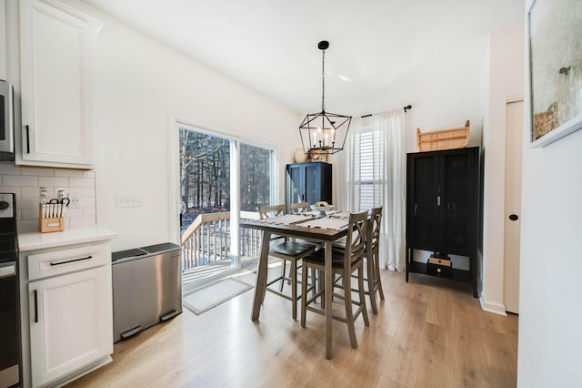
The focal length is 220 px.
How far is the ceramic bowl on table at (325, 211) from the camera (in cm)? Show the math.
Edge pixels: (311, 211), (336, 211)
Real span ≈ 31.4 cm
Apparent span = 336 - 311 = 25 px
Distance = focal length × real span / apparent span = 220 × 31.4 / 25 = 276.3 cm
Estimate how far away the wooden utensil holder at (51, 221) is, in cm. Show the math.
Edge pixels: (38, 220), (64, 220)
Real span ≈ 19.6 cm
Apparent span = 64 - 38 = 26 px
Distance = focal length × real span / apparent span = 220 × 19.6 / 26 = 165.8 cm
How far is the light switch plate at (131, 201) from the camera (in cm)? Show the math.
Edge pixels: (115, 201), (144, 200)
Real span ≈ 28.2 cm
Apparent span = √((144 - 115)² + (201 - 200)²) = 29 px
Distance = focal length × real span / apparent span = 220 × 28.2 / 29 = 213.9 cm
